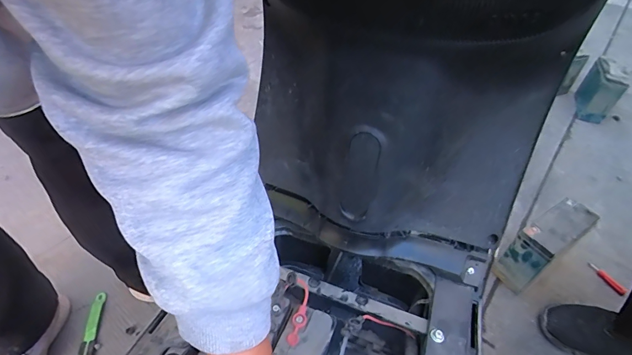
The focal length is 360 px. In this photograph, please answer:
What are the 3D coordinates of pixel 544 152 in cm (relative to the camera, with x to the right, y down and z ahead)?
(72.2, -7.8, 112.5)

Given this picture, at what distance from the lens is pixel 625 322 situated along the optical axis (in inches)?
26.31

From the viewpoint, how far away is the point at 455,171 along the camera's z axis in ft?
1.475

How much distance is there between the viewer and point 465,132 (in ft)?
1.389

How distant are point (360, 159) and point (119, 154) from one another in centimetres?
25.4

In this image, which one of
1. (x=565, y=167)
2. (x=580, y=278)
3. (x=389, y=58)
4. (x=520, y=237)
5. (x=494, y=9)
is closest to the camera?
(x=494, y=9)

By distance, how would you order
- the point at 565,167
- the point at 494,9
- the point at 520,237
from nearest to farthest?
the point at 494,9, the point at 520,237, the point at 565,167

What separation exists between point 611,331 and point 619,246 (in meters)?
0.358

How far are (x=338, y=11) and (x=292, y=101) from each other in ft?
0.570

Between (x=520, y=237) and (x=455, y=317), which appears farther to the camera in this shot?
(x=520, y=237)

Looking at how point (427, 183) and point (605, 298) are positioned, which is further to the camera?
point (605, 298)

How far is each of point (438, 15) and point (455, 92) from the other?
9.7 centimetres

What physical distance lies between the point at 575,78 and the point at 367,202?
4.064 ft

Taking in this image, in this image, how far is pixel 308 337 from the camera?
0.418 metres

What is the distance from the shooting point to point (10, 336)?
0.605m

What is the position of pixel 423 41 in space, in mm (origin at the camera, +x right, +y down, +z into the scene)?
(100, -126, 331)

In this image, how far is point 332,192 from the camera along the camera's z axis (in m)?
0.470

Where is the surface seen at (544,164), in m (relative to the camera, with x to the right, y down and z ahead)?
(0.708, -0.040, 1.102)

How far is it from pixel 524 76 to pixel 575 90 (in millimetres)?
1160

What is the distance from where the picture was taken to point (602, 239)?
3.068 ft

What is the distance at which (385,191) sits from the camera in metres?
0.425

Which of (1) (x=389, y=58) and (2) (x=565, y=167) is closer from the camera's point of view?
(1) (x=389, y=58)

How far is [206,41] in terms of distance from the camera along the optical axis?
20.6cm
